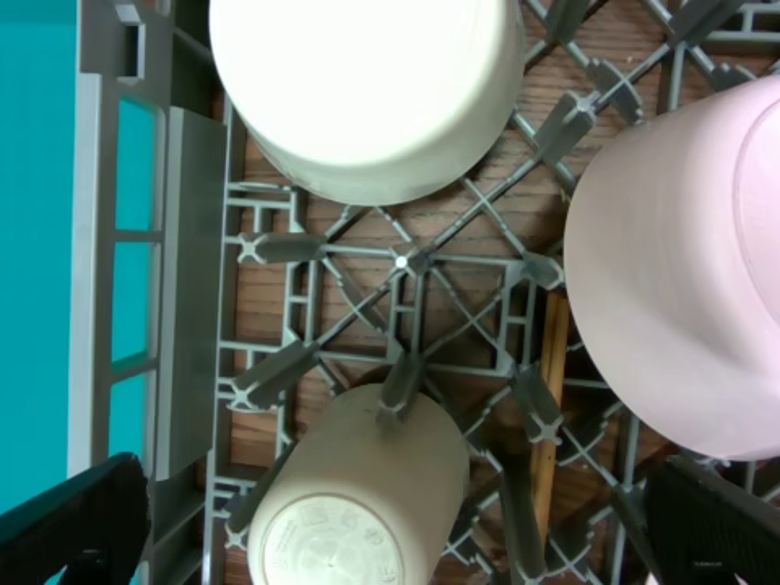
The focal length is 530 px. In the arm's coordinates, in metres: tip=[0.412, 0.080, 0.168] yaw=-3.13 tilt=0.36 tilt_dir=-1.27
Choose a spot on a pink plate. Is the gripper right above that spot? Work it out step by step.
Pink plate: at (761, 278)
Going straight down, the gripper lands at: (435, 333)
Error right in the image ≈ 0.083 m
Error up in the image ≈ 0.035 m
Image right, in the arm's axes = (cos(yaw), sin(yaw)) = (cos(-3.13), sin(-3.13)) = (-1.000, -0.012)
Image up, in the arm's axes = (-sin(yaw), cos(yaw)) = (0.012, -1.000)
Move = error right × image right + error up × image up = 0.083 × (-1.000, -0.012) + 0.035 × (0.012, -1.000) = (-0.083, -0.036) m
Goal = tip + move = (0.412, 0.080) + (-0.083, -0.036) = (0.329, 0.044) m
Length of the move = √((-0.083)² + (-0.036)²) = 0.090 m
Lined up (within 0.02 m)? 0.090 ≥ 0.02, so no
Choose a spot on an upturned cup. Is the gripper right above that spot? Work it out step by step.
Upturned cup: at (353, 512)
Going straight down, the gripper lands at: (435, 333)
Error right in the image ≈ -0.019 m
Error up in the image ≈ -0.037 m
Image right, in the arm's axes = (cos(yaw), sin(yaw)) = (cos(-3.13), sin(-3.13)) = (-1.000, -0.012)
Image up, in the arm's axes = (-sin(yaw), cos(yaw)) = (0.012, -1.000)
Move = error right × image right + error up × image up = -0.019 × (-1.000, -0.012) + (-0.037) × (0.012, -1.000) = (0.019, 0.037) m
Goal = tip + move = (0.412, 0.080) + (0.019, 0.037) = (0.431, 0.117) m
Length of the move = √(0.019² + 0.037²) = 0.042 m
Lined up (within 0.02 m)? 0.042 ≥ 0.02, so no
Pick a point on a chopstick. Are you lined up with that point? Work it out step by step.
Chopstick: at (556, 338)
Going straight down, the gripper lands at: (435, 333)
Error right in the image ≈ 0.054 m
Error up in the image ≈ 0.002 m
Image right, in the arm's axes = (cos(yaw), sin(yaw)) = (cos(-3.13), sin(-3.13)) = (-1.000, -0.012)
Image up, in the arm's axes = (-sin(yaw), cos(yaw)) = (0.012, -1.000)
Move = error right × image right + error up × image up = 0.054 × (-1.000, -0.012) + 0.002 × (0.012, -1.000) = (-0.054, -0.003) m
Goal = tip + move = (0.412, 0.080) + (-0.054, -0.003) = (0.358, 0.077) m
Length of the move = √((-0.054)² + (-0.003)²) = 0.054 m
Lined up (within 0.02 m)? 0.054 ≥ 0.02, so no
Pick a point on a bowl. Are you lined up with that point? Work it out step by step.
Bowl: at (361, 82)
Going straight down, the gripper lands at: (435, 333)
Error right in the image ≈ -0.021 m
Error up in the image ≈ 0.095 m
Image right, in the arm's axes = (cos(yaw), sin(yaw)) = (cos(-3.13), sin(-3.13)) = (-1.000, -0.012)
Image up, in the arm's axes = (-sin(yaw), cos(yaw)) = (0.012, -1.000)
Move = error right × image right + error up × image up = -0.021 × (-1.000, -0.012) + 0.095 × (0.012, -1.000) = (0.022, -0.095) m
Goal = tip + move = (0.412, 0.080) + (0.022, -0.095) = (0.434, -0.015) m
Length of the move = √(0.022² + (-0.095)²) = 0.098 m
Lined up (within 0.02 m)? 0.098 ≥ 0.02, so no
